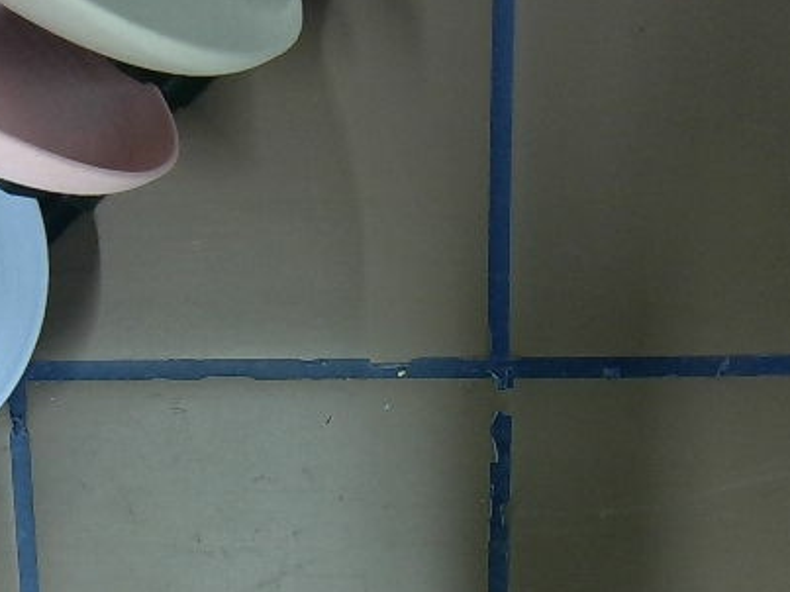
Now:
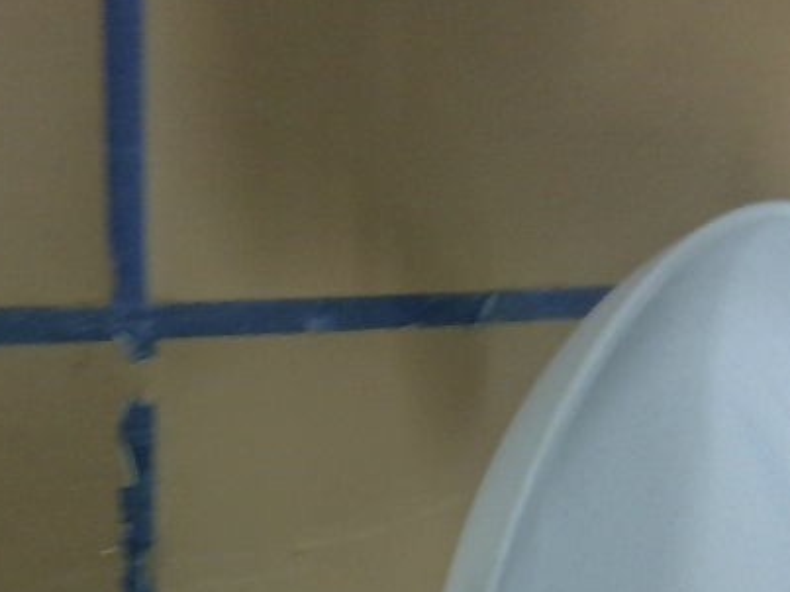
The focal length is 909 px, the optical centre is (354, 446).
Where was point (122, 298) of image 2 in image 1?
[495, 354]
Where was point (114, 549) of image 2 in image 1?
[486, 500]
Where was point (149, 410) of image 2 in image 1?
[508, 419]
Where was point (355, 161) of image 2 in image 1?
[634, 276]
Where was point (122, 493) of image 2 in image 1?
[492, 466]
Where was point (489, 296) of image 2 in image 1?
[724, 359]
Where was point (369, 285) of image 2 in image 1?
[643, 348]
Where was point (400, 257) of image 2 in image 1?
[663, 332]
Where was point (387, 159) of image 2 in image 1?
[654, 275]
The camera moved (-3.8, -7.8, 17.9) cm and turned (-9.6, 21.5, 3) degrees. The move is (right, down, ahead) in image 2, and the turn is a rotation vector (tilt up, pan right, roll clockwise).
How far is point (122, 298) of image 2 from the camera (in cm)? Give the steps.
In image 1: (495, 354)
Lens distortion: small
With the camera's turn undone = (495, 354) rotated by (9.6, -21.5, -3) degrees = (138, 193)
Parallax in y = 193 - 298 = -105 px
Pixels from centre = 193 - 446 = -253 px
Depth = (focal length * move down - pixels from centre * move ahead) / parallax = (909 * (-7.8) - (-253) * 17.9) / (-105) = (-7090.2 - (-4528.7)) / (-105) = -2561.5 / (-105) = 24.4 cm
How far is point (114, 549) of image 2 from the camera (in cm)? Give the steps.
In image 1: (486, 500)
Lens distortion: small
With the camera's turn undone = (486, 500) rotated by (9.6, -21.5, -3) degrees = (138, 347)
Parallax in y = 347 - 549 = -202 px
Pixels from centre = 347 - 446 = -99 px
Depth = (focal length * move down - pixels from centre * move ahead) / parallax = (909 * (-7.8) - (-99) * 17.9) / (-202) = (-7090.2 - (-1772.1)) / (-202) = -5318.1 / (-202) = 26.3 cm
